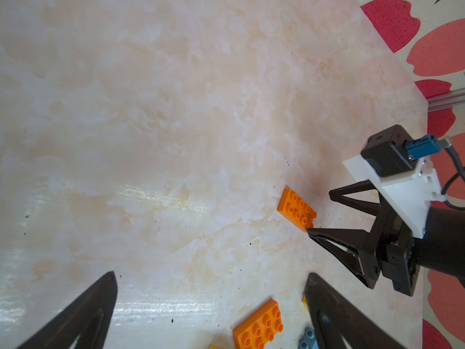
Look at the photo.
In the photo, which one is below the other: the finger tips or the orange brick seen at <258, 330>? In the photo, the orange brick seen at <258, 330> is below the finger tips.
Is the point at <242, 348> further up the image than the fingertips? No.
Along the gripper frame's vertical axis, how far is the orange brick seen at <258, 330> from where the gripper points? It's 6.2 inches down in the gripper's frame.
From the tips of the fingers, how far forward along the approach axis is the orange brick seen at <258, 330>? Approximately 2.2 inches.
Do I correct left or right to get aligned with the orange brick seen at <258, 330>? Right, I think.
